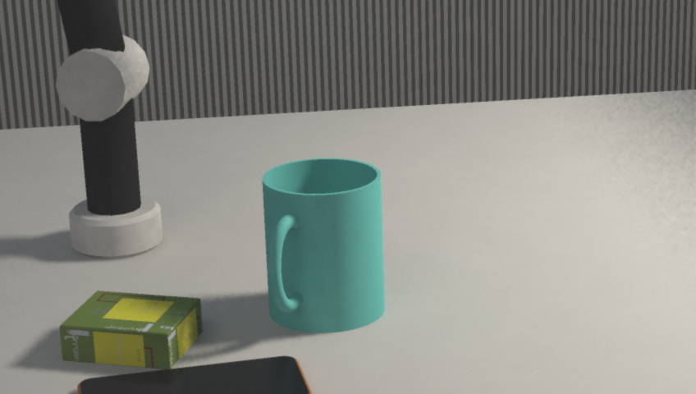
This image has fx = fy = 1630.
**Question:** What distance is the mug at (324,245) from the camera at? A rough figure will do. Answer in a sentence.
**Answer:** The camera is separated from the mug at (324,245) by 1.2 meters.

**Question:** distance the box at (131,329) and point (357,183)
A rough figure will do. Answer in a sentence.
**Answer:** The actual distance between the box at (131,329) and point (357,183) is close to 0.2 meters.

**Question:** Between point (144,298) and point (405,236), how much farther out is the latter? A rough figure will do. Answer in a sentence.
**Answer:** The difference in camera distance, point (405,236) minus point (144,298), is 0.2 meters.

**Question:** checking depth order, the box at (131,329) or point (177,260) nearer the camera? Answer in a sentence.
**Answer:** Of the box at (131,329) and point (177,260), nearest the camera position is the box at (131,329).

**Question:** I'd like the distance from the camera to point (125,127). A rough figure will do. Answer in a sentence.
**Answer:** In this image, the depth of point (125,127) is roughly 1.4 meters.

